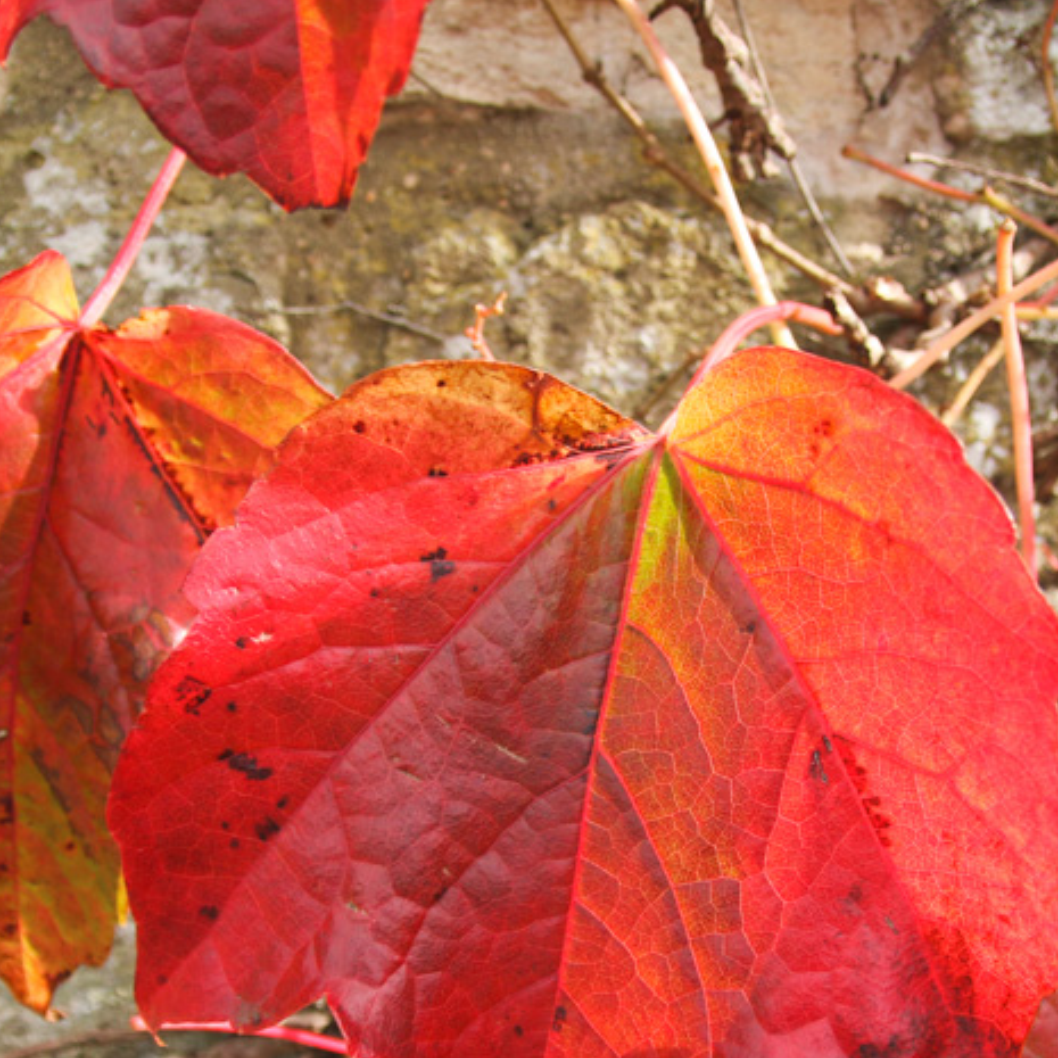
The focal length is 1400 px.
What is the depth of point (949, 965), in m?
0.16
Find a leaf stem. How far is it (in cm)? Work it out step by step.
Position in the image: (1020, 399)
Edge pixels: (1002, 221), (1034, 576)
Span in the image = √((1034 - 1002)² + (576 - 221)²) = 356 px
Actual span ≈ 5.4 cm
Depth = focal length · actual span / span in the image = 1400 · 5.4 / 356 = 21.2 cm
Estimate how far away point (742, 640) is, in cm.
17.0
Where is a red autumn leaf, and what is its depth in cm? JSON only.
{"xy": [610, 761], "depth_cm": 17.0}
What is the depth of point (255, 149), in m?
0.16
